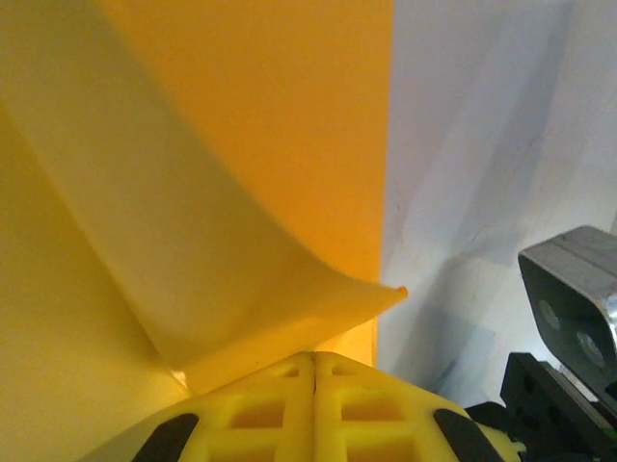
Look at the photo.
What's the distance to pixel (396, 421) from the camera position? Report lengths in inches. 2.6 in
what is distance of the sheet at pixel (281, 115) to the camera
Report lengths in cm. 6.8 cm
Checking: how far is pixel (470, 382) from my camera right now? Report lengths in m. 0.200 m
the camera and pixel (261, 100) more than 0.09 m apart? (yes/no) No
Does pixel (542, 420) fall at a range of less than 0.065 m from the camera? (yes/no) No
